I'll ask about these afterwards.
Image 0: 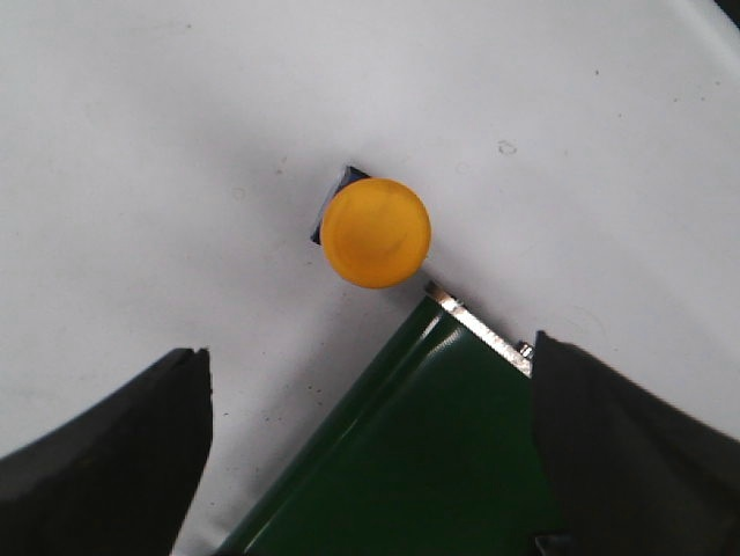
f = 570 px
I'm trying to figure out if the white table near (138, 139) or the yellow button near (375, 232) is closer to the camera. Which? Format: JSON {"answer": "yellow button"}
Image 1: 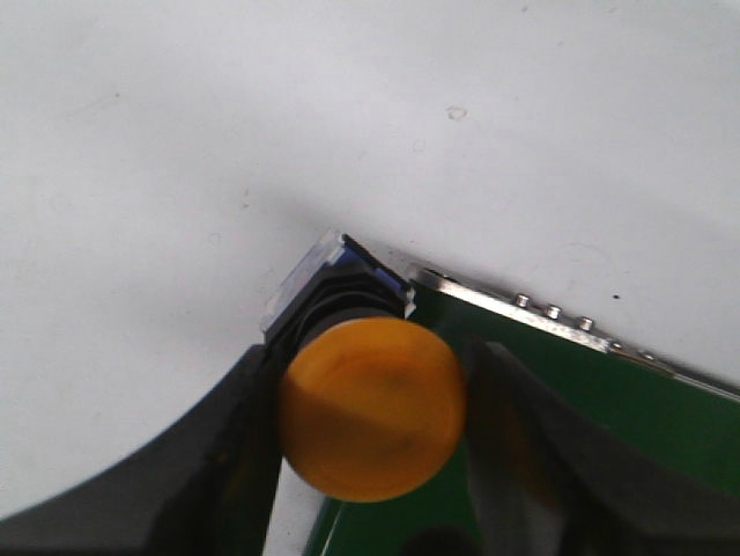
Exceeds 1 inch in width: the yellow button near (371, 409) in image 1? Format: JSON {"answer": true}
